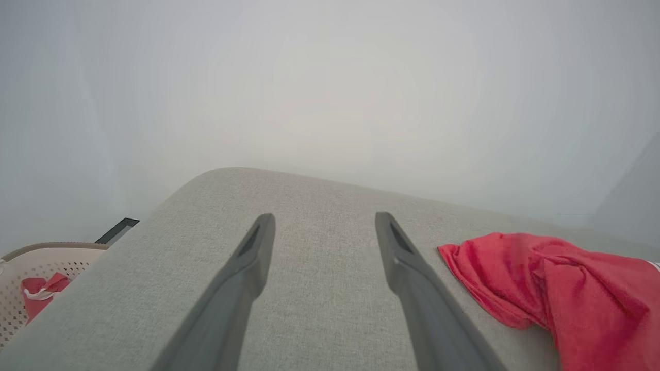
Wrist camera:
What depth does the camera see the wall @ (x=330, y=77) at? 52.2 centimetres
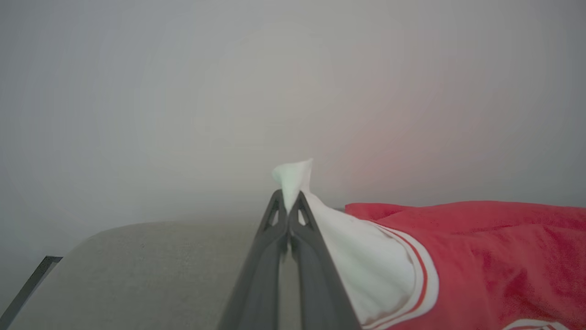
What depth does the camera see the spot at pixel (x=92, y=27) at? 22.5 centimetres
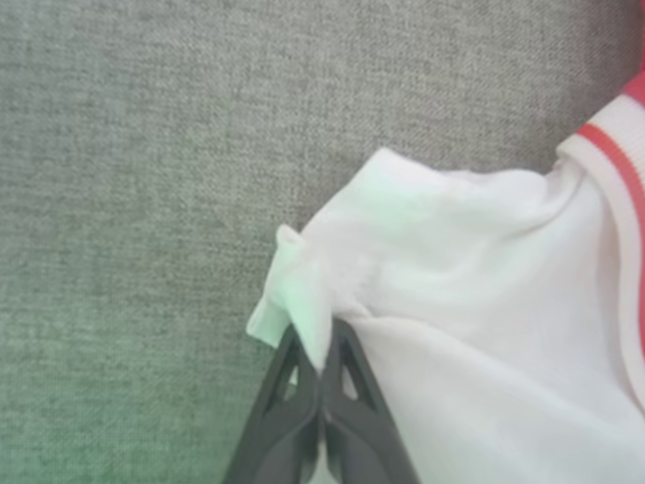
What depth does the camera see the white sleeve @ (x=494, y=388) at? 9.9 centimetres
